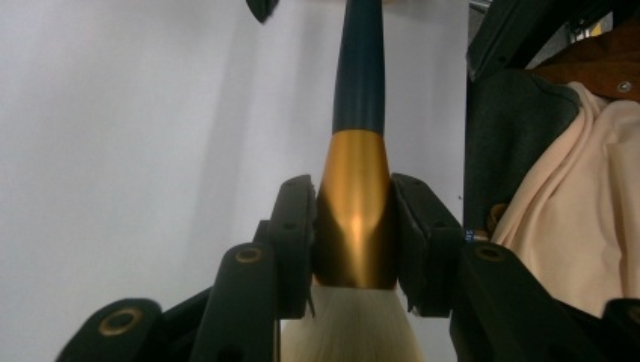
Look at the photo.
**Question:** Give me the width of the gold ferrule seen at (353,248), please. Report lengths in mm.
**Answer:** 19 mm

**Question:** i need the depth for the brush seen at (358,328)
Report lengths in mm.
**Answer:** 71 mm

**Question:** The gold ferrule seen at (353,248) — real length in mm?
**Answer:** 39 mm

